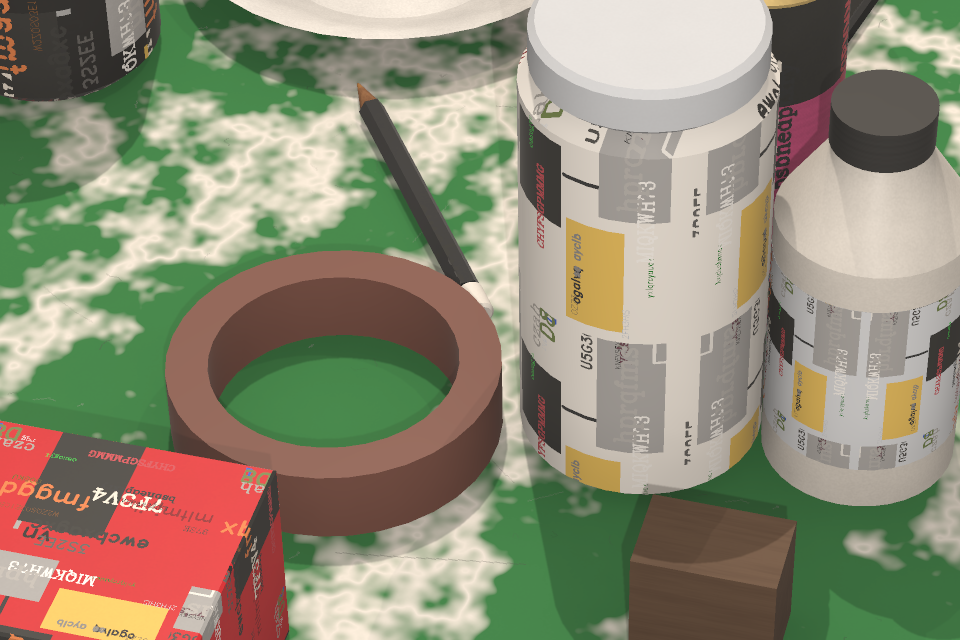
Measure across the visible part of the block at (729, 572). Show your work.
True span ≈ 4.7 cm
Edges: (630, 566), (792, 577)
Span in the image = √((792 - 630)² + (577 - 566)²) = 162 px
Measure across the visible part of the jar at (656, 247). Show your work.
True span ≈ 7.2 cm
Edges: (518, 247), (770, 247)
Span in the image = 770 - 518 = 252 px
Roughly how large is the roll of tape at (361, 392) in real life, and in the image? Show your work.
True span ≈ 10.0 cm
Edges: (167, 397), (501, 390)
Span in the image = √((501 - 167)² + (397 - 390)²) = 334 px
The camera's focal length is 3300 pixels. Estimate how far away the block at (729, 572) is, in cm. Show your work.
Depth = focal length × true span / span in the image = 3300 × 4.7 / 162 = 95.7 cm
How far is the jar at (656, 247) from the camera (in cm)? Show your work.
Depth = focal length × true span / span in the image = 3300 × 7.2 / 252 = 94.3 cm
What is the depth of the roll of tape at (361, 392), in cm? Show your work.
Depth = focal length × true span / span in the image = 3300 × 10.0 / 334 = 98.8 cm
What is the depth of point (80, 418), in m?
1.01
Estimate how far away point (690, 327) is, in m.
0.93
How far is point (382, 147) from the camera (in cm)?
109.9
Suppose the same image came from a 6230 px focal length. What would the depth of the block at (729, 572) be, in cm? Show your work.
Depth = focal length × true span / span in the image = 6230 × 4.7 / 162 = 180.7 cm
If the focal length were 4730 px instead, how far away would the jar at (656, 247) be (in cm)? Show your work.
Depth = focal length × true span / span in the image = 4730 × 7.2 / 252 = 135.1 cm
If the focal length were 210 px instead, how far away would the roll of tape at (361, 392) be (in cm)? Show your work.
Depth = focal length × true span / span in the image = 210 × 10.0 / 334 = 6.3 cm
